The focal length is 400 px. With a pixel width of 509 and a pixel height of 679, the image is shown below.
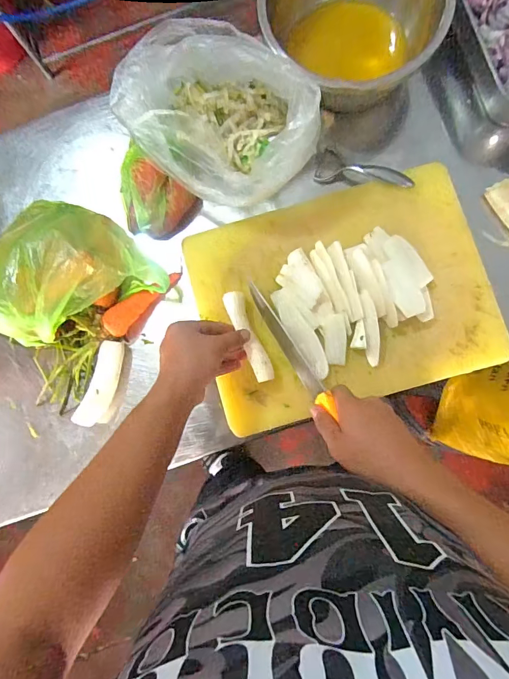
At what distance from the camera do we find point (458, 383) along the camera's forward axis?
32.90 inches

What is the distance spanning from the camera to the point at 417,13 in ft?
1.826

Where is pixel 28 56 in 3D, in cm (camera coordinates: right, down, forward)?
(-78.9, -98.7, 138.9)

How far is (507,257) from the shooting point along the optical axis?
2.377 ft

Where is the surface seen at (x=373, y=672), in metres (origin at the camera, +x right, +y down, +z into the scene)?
(0.053, 0.148, 0.178)

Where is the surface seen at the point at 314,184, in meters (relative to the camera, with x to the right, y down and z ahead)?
(0.093, -0.242, 0.620)

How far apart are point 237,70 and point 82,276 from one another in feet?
1.072

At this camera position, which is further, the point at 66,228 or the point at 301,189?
the point at 301,189

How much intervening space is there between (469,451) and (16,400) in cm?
86.2

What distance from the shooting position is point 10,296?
0.521 m

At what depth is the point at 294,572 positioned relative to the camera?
0.238 m

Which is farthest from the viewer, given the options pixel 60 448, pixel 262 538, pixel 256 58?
pixel 60 448

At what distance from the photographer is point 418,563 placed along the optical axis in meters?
0.251

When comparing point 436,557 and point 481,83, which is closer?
point 436,557

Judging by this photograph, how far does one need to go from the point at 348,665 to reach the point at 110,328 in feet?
1.639

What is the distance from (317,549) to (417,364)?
0.364m

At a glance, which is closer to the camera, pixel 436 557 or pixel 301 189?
pixel 436 557

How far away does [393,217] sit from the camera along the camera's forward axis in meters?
0.576

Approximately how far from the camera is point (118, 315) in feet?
1.936

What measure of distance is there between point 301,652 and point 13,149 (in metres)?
0.776

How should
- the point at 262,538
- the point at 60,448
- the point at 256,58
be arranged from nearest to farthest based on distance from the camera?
the point at 262,538, the point at 256,58, the point at 60,448

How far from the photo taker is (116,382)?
23.37 inches

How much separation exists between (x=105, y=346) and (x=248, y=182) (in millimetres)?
309
